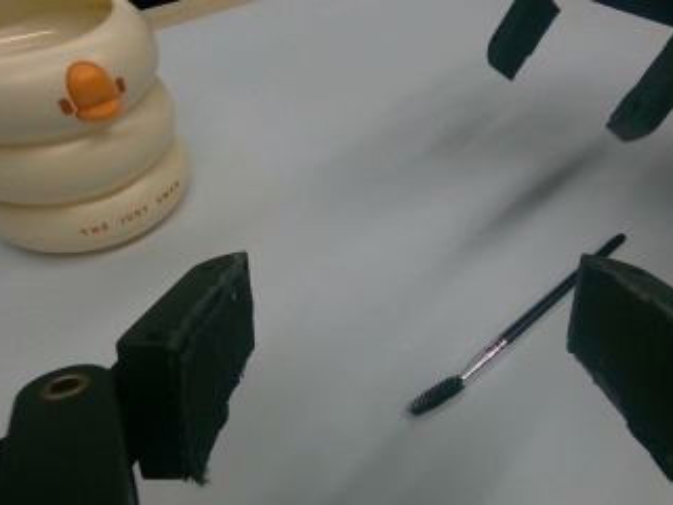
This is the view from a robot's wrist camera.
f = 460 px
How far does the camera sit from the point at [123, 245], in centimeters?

Approx. 25.0 centimeters.

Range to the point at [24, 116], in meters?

Approx. 0.178 meters.

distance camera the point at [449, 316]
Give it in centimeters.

Approx. 22.6 centimeters.

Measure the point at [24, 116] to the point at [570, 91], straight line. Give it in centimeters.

Approx. 38.4 centimeters.

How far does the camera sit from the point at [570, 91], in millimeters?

Approx. 376 millimeters.

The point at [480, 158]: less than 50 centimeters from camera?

Yes.

